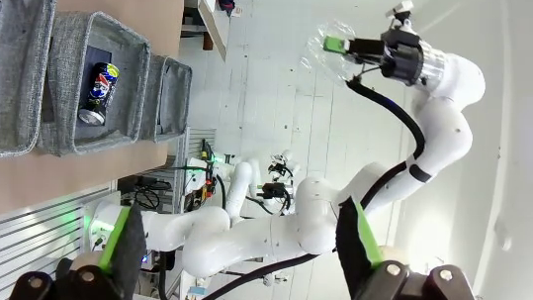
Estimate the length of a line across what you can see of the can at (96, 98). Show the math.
True size ≈ 12.2 cm
Edge pixels: (88, 124), (109, 63)
Apparent size = √((109 - 88)² + (124 - 63)²) = 65 px
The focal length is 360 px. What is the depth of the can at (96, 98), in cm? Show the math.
Depth = focal length · true size / apparent size = 360 · 12.2 / 65 = 67.6 cm
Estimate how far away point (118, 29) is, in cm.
61.6
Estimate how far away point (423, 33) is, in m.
2.917
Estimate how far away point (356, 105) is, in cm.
345.8
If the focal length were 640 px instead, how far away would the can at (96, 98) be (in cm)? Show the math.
Depth = focal length · true size / apparent size = 640 · 12.2 / 65 = 120.1 cm
